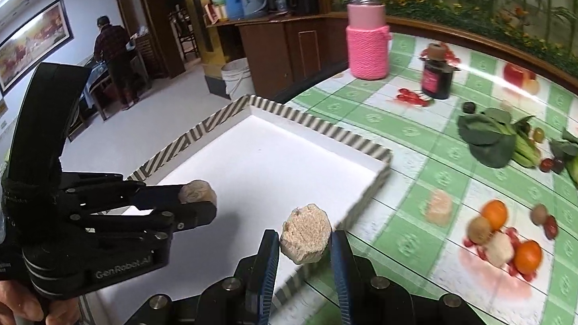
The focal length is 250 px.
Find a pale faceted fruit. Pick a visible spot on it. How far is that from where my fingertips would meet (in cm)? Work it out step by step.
Where the fingertips would meet: at (304, 241), depth ≈ 12.9 cm
Pale faceted fruit: at (305, 233), depth ≈ 12.3 cm
Forward = object depth - fingertip depth = 12.3 - 12.9 = -0.6 cm
Right of the fingertips ≈ 0.0 cm
Down from the fingertips ≈ -0.6 cm
Total distance = sqrt(forward^2 + right^2 + down^2) = sqrt((-0.6)^2 + 0.0^2 + (-0.6)^2) = 0.8 cm
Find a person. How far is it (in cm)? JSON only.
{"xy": [113, 57], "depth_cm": 225.0}
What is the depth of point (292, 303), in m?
0.17
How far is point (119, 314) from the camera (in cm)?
16.3
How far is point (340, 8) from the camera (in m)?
1.15
